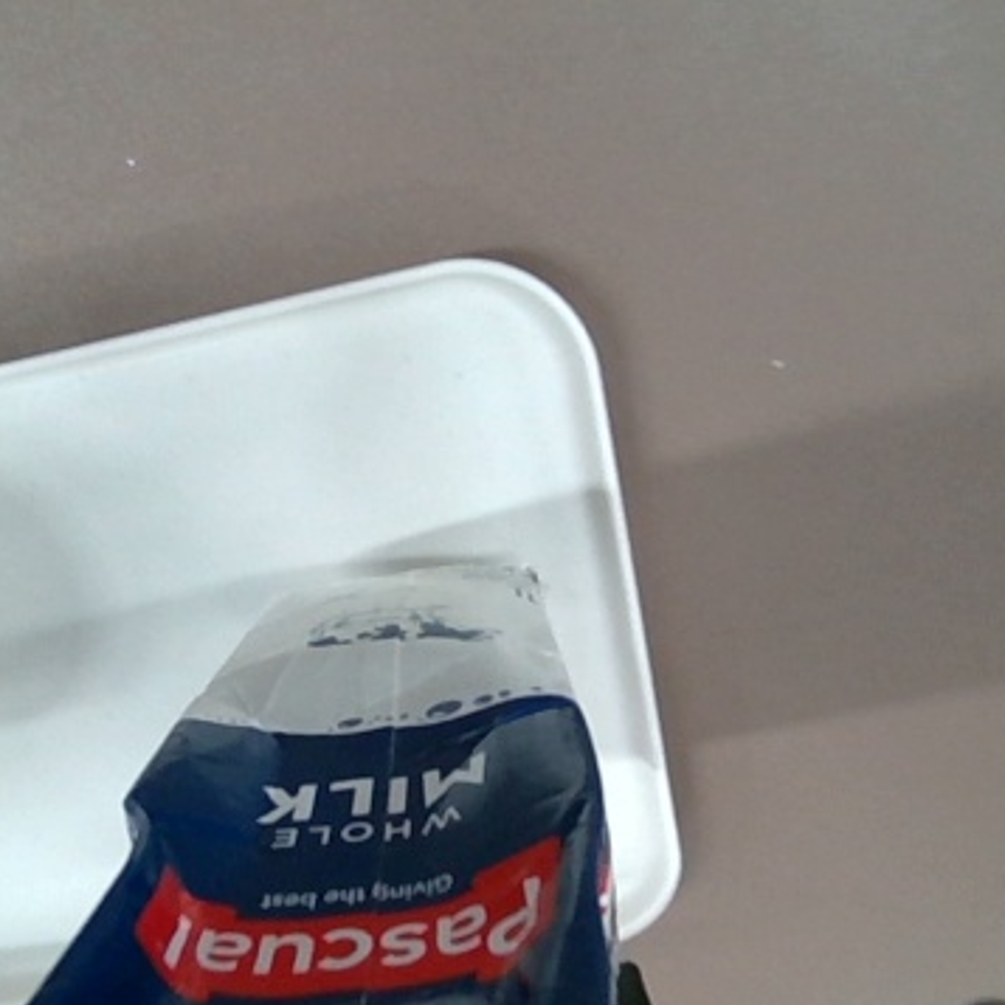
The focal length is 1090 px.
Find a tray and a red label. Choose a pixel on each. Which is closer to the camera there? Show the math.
Tray: pixel (105, 502), depth ≈ 31.1 cm
Red label: pixel (209, 952), depth ≈ 13.0 cm
Comparison: 13.0 < 31.1
Closer: red label
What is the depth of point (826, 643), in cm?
31.6
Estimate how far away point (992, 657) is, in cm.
31.3
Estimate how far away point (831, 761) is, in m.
0.33
